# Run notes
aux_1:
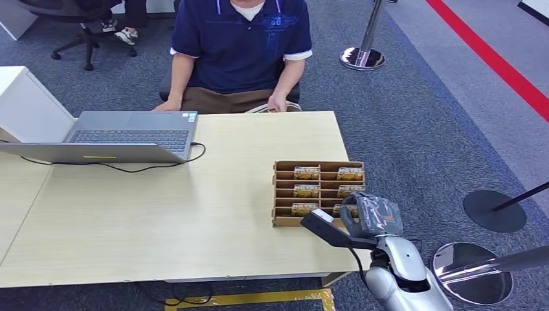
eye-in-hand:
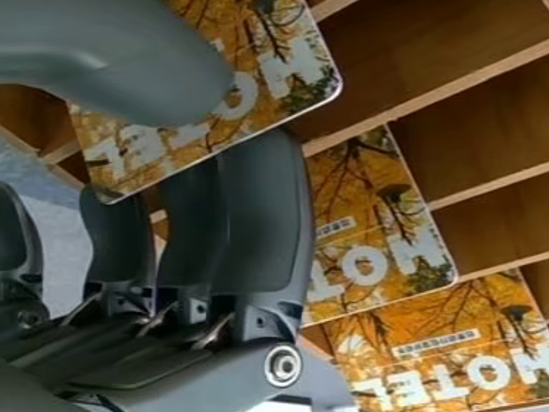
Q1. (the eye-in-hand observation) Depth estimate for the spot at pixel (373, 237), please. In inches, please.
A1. 6 inches.

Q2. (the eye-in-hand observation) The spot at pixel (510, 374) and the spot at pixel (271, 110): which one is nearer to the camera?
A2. The spot at pixel (271, 110).

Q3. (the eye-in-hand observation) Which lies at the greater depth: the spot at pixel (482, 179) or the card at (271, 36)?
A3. The spot at pixel (482, 179).

